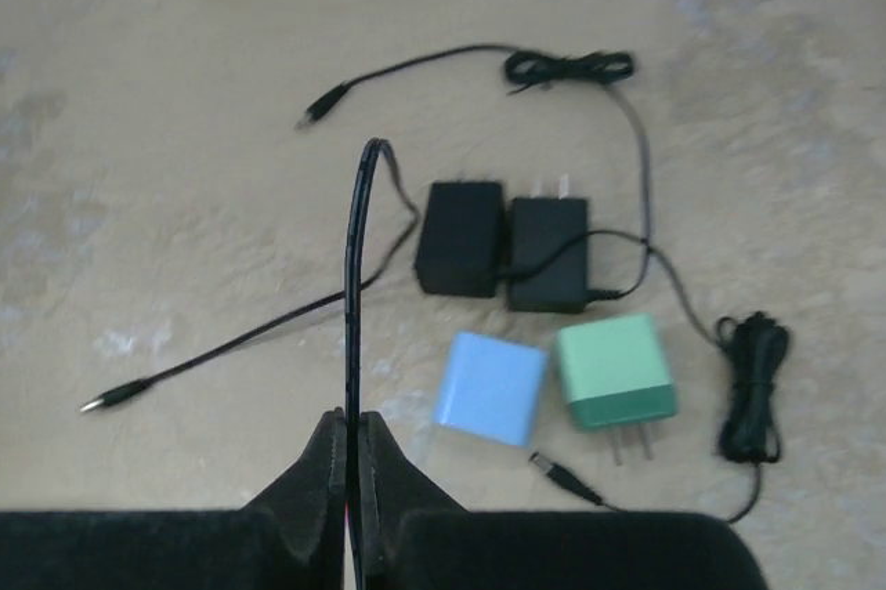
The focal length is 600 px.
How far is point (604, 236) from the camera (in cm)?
28.7
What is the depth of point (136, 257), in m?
0.330
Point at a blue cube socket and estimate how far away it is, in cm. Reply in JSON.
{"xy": [487, 402], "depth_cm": 25.3}
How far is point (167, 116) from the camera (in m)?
0.347
